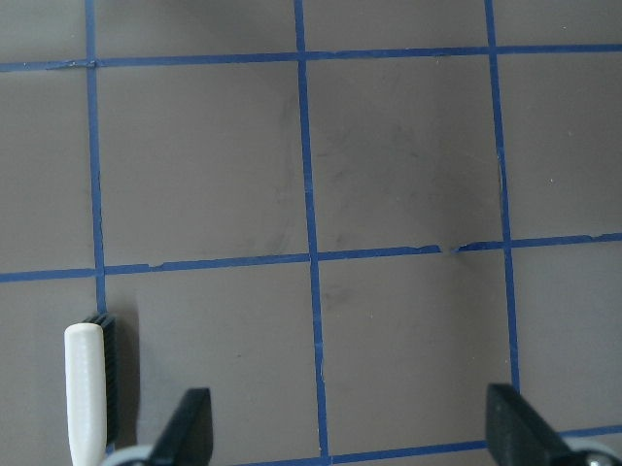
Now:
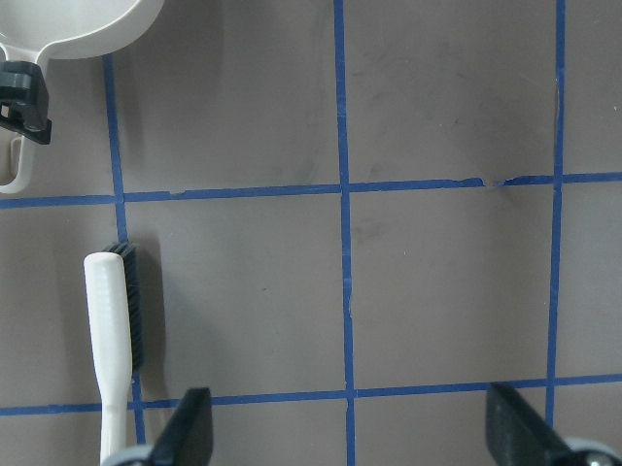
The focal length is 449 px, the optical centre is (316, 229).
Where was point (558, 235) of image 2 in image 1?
[512, 296]
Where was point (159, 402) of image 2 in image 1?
out of view
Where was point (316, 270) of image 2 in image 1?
[288, 336]
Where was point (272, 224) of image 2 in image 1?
[246, 293]
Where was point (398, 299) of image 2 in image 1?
[368, 362]
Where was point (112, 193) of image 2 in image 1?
[93, 267]
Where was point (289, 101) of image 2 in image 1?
[260, 179]
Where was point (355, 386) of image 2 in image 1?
[329, 453]
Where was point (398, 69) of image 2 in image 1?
[358, 150]
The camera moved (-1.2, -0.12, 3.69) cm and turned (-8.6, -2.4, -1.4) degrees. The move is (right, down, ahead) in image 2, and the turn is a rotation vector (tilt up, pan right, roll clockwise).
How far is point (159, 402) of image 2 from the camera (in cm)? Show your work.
In image 1: out of view, so can't triangulate
Depth: about 51.7 cm
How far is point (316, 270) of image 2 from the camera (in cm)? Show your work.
In image 1: (288, 336)
Lens distortion: small
With the camera's turn undone = (288, 336) rotated by (8.6, 2.4, 1.4) degrees = (306, 266)
Disparity in x = 306 - 316 = -10 px
Pixels from centre = 306 - 316 = -10 px
Depth = (focal length * move right - pixels from centre * move ahead) / disparity = (449 * (-1.2) - (-10) * 3.69) / (-10) = (-538.8 - (-36.9)) / (-10) = -501.9 / (-10) = 50.2 cm
